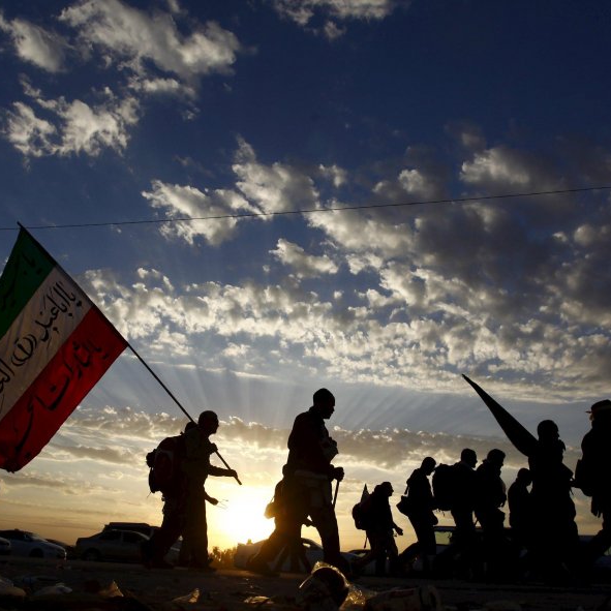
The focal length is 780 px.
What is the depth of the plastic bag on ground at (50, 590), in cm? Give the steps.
Edges: (33, 593), (73, 590)
Actual size ≈ 21.1 cm
Size in the image = √((73 − 33)² + (593 − 590)²) = 40 px
Depth = focal length × actual size / size in the image = 780 × 21.1 / 40 = 411.4 cm
